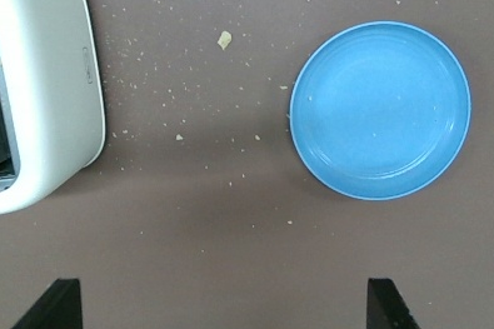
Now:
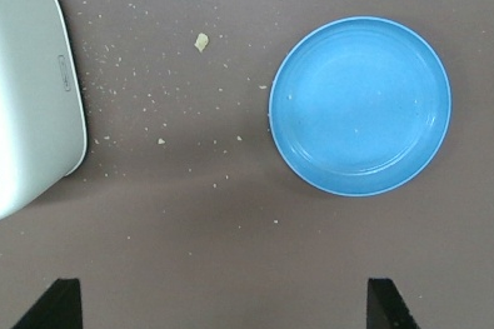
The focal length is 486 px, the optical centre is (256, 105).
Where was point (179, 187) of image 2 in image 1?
[195, 183]
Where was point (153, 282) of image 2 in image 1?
[164, 278]
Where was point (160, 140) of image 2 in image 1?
[178, 136]
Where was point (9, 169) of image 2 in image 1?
[34, 159]
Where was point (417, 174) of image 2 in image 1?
[433, 180]
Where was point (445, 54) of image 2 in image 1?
[466, 62]
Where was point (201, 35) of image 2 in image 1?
[225, 33]
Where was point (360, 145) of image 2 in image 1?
[378, 149]
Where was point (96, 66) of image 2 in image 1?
[118, 60]
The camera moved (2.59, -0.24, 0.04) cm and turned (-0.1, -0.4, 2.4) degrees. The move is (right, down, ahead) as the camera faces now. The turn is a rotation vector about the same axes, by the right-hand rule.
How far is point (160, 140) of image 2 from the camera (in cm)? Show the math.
In image 1: (178, 136)
Lens distortion: small
With the camera's turn undone = (178, 136) rotated by (0.1, 0.4, -2.4) degrees = (183, 138)
Parallax in x = 183 − 160 = 23 px
Pixels from centre = 183 − 256 = -73 px
Depth = (focal length × move right − pixels from centre × move ahead) / parallax = (486 × 2.59 − (-73) × 0.04) / 23 = (1258.74 − (-2.92)) / 23 = 1261.66 / 23 = 54.9 cm
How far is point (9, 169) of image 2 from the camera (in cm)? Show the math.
In image 1: (34, 159)
Lens distortion: small
With the camera's turn undone = (34, 159) rotated by (0.1, 0.4, -2.4) degrees = (41, 167)
Parallax in x = 41 − 9 = 32 px
Pixels from centre = 41 − 256 = -215 px
Depth = (focal length × move right − pixels from centre × move ahead) / parallax = (486 × 2.59 − (-215) × 0.04) / 32 = (1258.74 − (-8.6)) / 32 = 1267.34 / 32 = 39.6 cm
